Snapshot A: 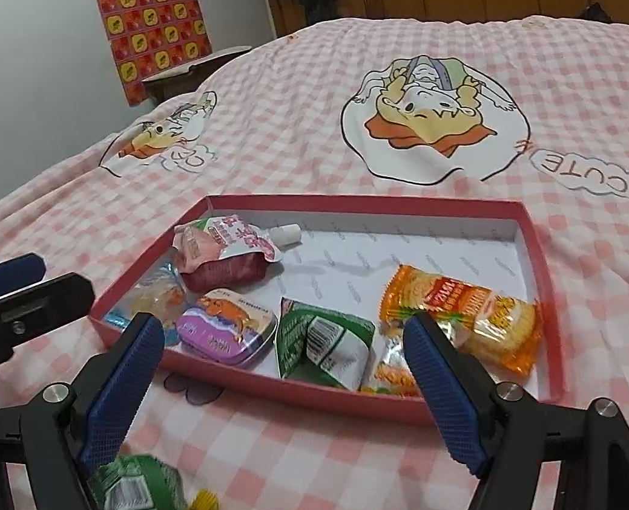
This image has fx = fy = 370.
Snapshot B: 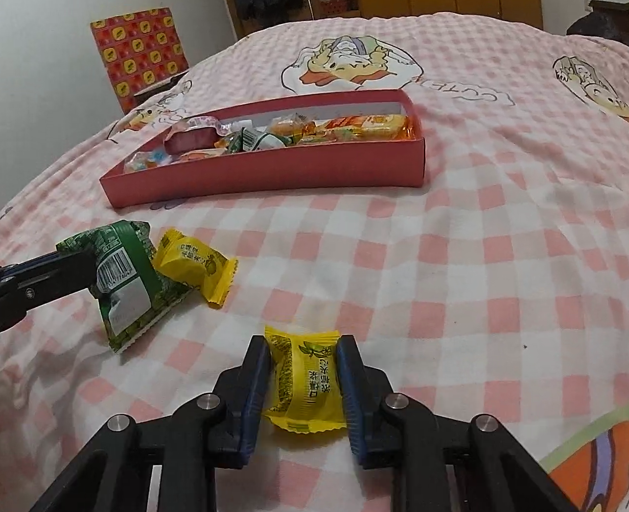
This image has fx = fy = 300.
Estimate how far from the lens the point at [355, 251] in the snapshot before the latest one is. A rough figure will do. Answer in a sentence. The estimated depth of the point at [355, 251] in the snapshot before the latest one from the camera is 290 mm.
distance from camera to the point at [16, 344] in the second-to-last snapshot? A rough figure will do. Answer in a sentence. The range from the camera to the point at [16, 344] in the second-to-last snapshot is 103 mm.
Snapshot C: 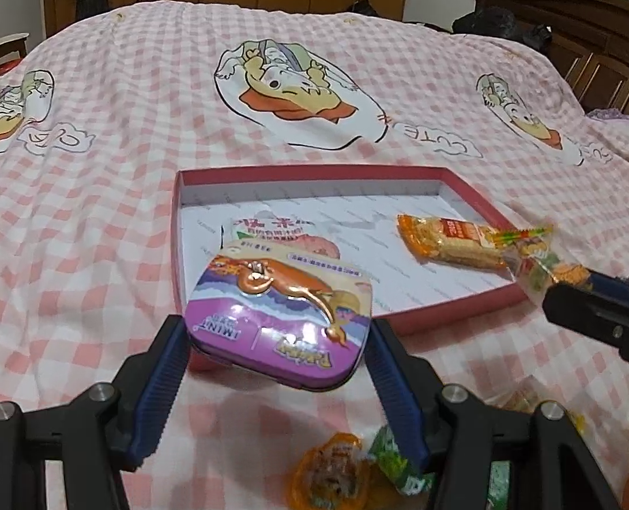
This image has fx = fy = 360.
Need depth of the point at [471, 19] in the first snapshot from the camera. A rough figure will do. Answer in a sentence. The distance between the lens and the point at [471, 19] in the first snapshot is 1947 mm.
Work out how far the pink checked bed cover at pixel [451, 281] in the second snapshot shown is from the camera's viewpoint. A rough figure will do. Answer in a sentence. The distance from the camera to the pink checked bed cover at pixel [451, 281] in the second snapshot shown is 127 mm.
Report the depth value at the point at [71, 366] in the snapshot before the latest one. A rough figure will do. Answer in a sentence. The distance from the camera to the point at [71, 366] in the snapshot before the latest one is 124 mm.
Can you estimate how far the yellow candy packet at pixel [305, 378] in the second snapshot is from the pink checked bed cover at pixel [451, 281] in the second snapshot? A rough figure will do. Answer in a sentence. A string stretched from the pink checked bed cover at pixel [451, 281] in the second snapshot to the yellow candy packet at pixel [305, 378] in the second snapshot would measure 77 mm.
